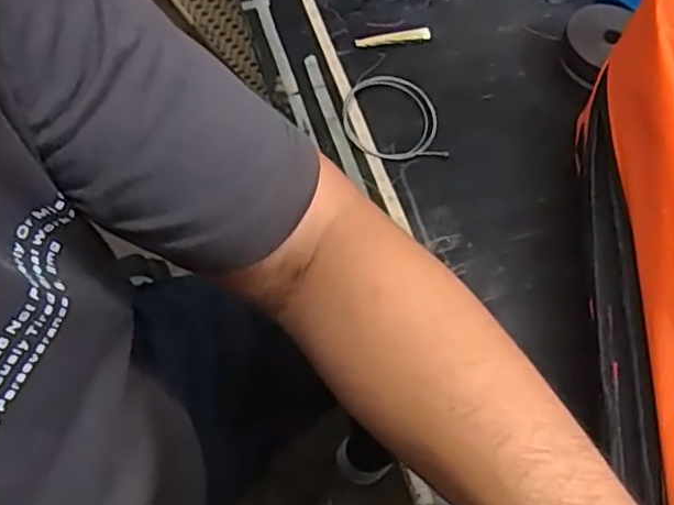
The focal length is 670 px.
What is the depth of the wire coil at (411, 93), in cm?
66.0
